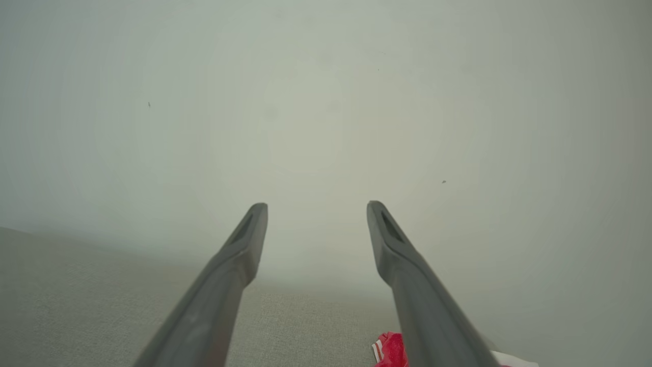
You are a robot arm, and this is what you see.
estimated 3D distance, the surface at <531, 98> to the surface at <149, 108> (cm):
68.9
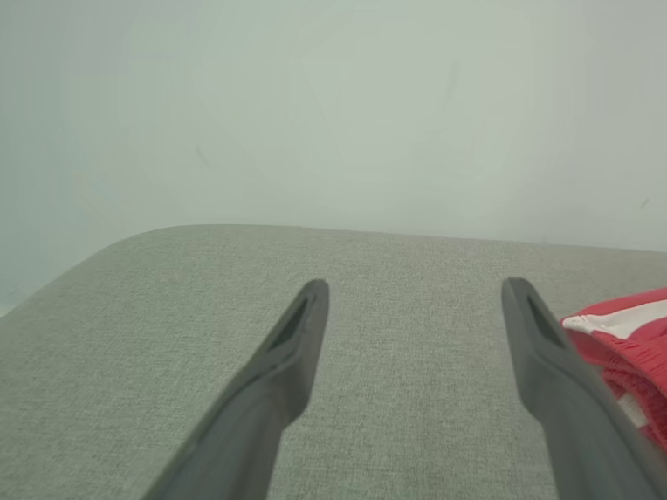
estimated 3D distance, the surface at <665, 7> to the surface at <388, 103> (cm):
32.2
